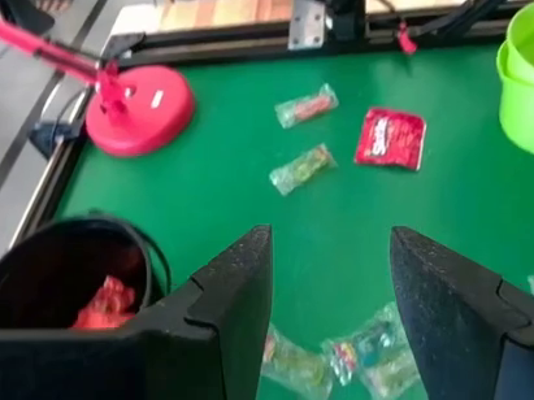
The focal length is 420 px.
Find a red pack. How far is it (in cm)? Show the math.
Position in the image: (390, 146)
Opposite edges: (361, 134), (422, 143)
Size in the image = √((422 − 361)² + (143 − 134)²) = 62 px
Physical size ≈ 7.2 cm
Distance from the camera = focal length × physical size / size in the image = 420 × 7.2 / 62 = 48.8 cm
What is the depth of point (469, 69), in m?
0.551
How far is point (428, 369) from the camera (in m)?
0.084
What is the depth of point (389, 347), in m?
0.366
